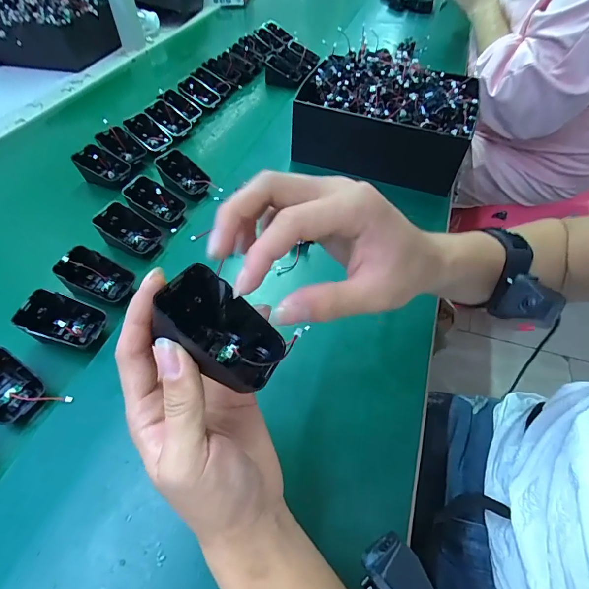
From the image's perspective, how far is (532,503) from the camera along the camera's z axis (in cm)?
31.9

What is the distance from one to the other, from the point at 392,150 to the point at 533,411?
0.362 meters

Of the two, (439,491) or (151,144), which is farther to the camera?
(151,144)

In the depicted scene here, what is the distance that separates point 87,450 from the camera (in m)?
0.297

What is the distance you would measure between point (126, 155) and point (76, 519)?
48.1 cm

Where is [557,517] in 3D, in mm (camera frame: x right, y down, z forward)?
(208, 177, 297)

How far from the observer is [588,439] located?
1.008ft

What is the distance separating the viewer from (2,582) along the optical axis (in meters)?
0.246

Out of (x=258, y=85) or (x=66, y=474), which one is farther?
(x=258, y=85)

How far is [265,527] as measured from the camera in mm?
200

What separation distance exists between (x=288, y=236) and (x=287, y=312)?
0.128ft

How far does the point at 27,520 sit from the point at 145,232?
0.292 m

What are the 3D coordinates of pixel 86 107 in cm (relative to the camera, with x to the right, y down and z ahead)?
(-53.9, -48.5, 97.1)

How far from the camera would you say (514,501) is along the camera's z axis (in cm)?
32.4

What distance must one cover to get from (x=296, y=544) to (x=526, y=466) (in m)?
0.249

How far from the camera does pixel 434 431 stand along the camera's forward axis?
1.456 ft

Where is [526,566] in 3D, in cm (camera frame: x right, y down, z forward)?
(18.5, 21.6, 29.8)

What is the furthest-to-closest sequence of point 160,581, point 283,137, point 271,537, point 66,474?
1. point 283,137
2. point 66,474
3. point 160,581
4. point 271,537

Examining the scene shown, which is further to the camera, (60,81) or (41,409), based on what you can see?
(60,81)

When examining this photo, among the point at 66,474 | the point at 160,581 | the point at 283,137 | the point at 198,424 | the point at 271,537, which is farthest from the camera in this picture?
the point at 283,137

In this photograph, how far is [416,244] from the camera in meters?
0.224

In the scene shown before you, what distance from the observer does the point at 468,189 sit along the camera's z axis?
0.881 meters

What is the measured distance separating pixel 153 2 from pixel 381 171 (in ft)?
3.464
